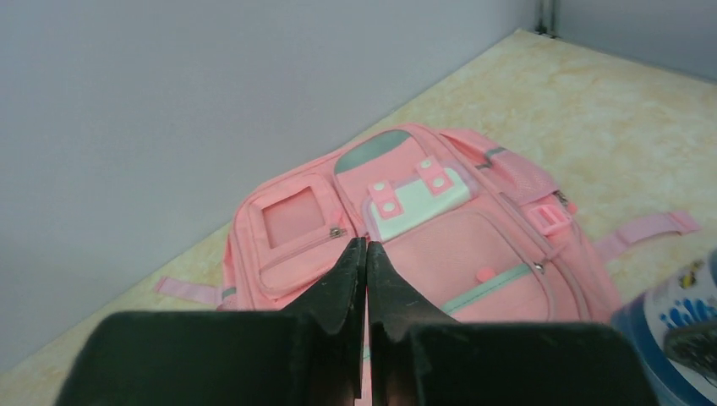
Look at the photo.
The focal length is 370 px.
jaw tip to the blue-topped round container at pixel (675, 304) distance (centimetres)	13.8
